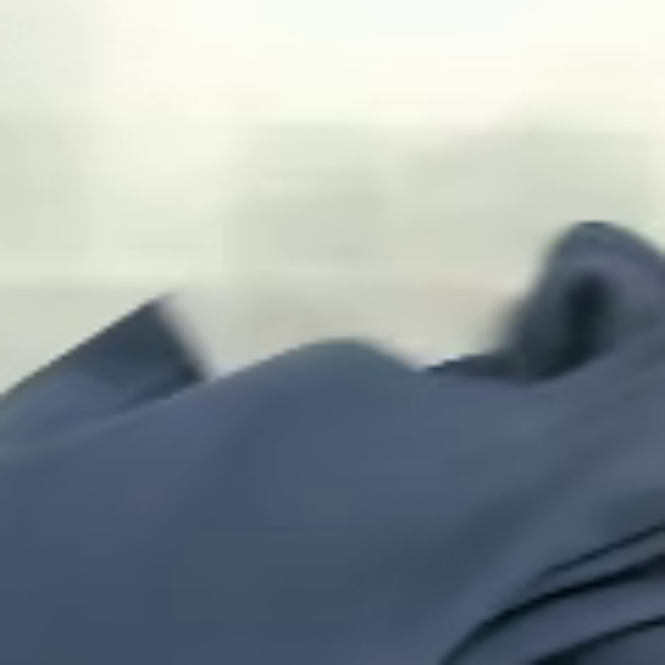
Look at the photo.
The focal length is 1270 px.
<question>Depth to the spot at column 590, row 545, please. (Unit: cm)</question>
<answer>About 28.3 cm.</answer>
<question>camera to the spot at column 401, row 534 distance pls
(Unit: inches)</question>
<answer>About 11.1 in.</answer>
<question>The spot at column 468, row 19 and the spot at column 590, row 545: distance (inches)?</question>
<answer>About 6.8 in.</answer>
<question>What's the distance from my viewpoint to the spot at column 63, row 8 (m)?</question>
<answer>About 0.357 m.</answer>
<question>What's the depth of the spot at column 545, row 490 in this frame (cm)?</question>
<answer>About 28.9 cm.</answer>
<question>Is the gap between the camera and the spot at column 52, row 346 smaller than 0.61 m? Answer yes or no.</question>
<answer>Yes.</answer>
